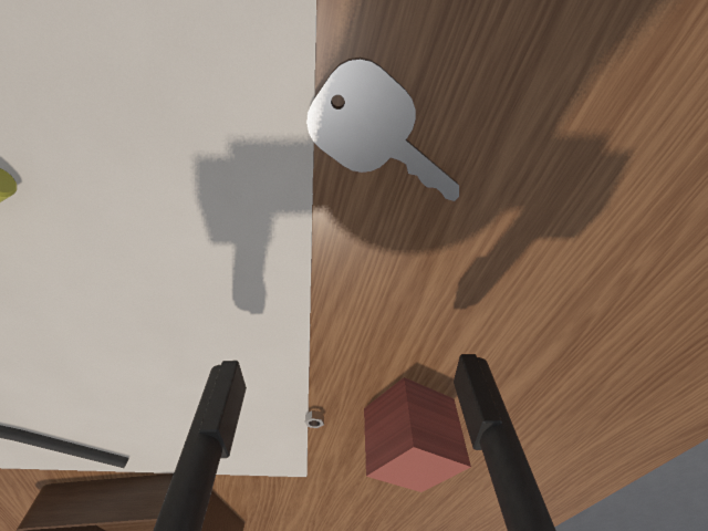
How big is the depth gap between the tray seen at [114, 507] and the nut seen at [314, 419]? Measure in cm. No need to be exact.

About 4 cm

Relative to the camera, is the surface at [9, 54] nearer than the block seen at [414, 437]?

Yes

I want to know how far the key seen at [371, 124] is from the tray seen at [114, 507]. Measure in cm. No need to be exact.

About 30 cm

